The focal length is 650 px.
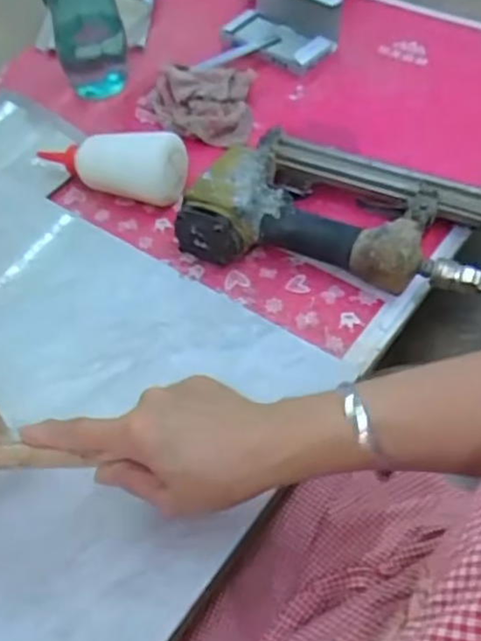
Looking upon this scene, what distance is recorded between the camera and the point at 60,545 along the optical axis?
418 millimetres

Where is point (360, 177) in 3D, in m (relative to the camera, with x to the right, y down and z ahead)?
(0.107, -0.128, 0.610)

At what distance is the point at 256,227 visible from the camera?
1.822ft

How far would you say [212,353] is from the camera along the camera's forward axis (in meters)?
0.511

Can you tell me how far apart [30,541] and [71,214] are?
312mm

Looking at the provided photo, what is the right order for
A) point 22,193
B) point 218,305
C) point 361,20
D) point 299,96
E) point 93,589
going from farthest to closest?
point 361,20 → point 299,96 → point 22,193 → point 218,305 → point 93,589

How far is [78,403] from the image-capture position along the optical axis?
0.482 m

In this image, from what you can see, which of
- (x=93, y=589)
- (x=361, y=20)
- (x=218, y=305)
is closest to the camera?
(x=93, y=589)

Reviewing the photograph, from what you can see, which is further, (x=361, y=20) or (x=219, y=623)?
(x=361, y=20)

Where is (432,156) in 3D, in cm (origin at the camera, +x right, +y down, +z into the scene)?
(21.5, -18.5, 77.6)

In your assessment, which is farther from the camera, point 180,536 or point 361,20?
point 361,20

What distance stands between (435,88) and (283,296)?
0.348 metres

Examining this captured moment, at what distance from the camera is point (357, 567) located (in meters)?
0.477

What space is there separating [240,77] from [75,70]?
7.42 inches

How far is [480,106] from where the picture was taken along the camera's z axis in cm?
75.1

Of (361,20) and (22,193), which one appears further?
(361,20)

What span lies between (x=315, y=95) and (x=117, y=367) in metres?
0.408

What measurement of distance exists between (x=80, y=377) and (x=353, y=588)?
0.254 metres

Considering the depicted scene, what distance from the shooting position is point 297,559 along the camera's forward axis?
1.648ft

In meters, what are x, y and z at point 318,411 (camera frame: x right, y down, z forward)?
(0.044, 0.053, 0.382)

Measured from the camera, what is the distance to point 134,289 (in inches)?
21.65

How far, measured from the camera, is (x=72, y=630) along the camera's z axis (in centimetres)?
39.2

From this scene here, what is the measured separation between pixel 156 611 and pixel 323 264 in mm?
314
